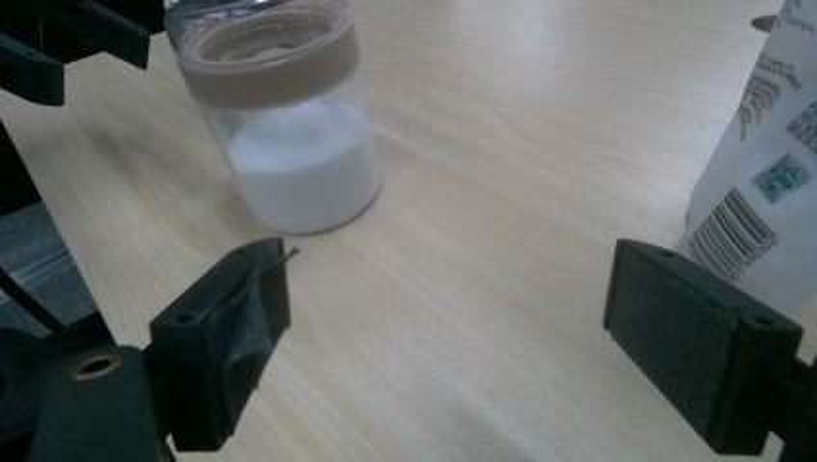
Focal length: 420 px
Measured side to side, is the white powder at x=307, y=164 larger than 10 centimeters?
no
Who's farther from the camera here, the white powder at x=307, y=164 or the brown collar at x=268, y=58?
white powder
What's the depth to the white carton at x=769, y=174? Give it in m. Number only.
0.139
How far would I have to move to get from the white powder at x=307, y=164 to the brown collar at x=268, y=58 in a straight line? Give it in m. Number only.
0.050
